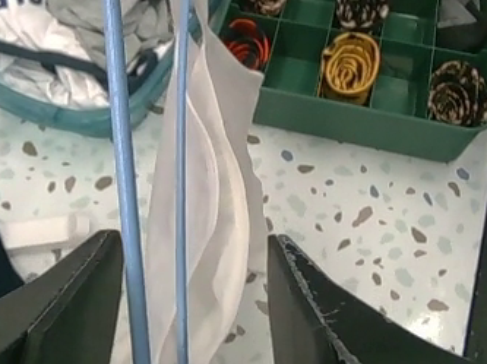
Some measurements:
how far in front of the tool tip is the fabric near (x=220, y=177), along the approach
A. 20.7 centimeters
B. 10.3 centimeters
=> B
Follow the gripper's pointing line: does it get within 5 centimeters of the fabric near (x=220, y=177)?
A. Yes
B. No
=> B
